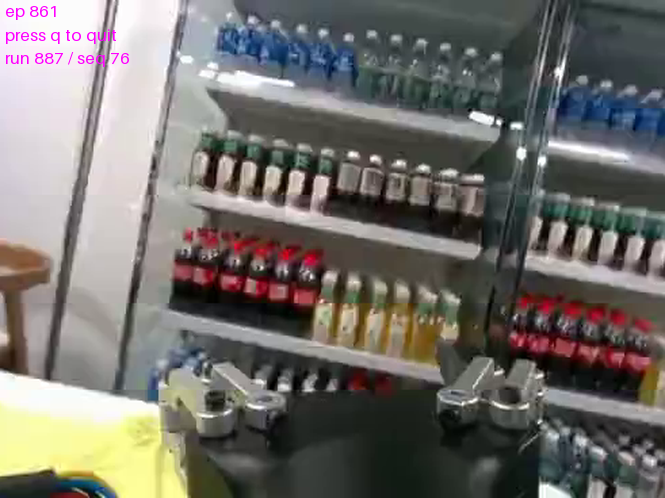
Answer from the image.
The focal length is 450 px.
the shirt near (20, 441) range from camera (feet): 1.4
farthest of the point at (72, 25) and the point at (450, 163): point at (72, 25)
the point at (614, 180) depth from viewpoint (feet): 4.4
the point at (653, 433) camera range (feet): 4.7
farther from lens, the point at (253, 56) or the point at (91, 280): point at (91, 280)
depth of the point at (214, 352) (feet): 4.8
